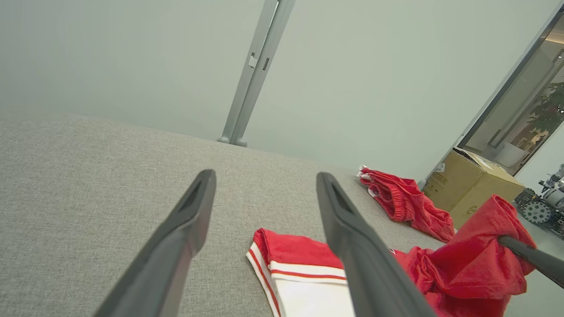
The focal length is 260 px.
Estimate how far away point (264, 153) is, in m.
0.452
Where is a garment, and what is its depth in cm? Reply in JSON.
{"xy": [395, 191], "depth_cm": 39.8}
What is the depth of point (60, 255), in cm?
18.0
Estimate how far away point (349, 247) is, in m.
0.079
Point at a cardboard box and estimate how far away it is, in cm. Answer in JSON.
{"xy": [473, 178], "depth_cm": 88.7}
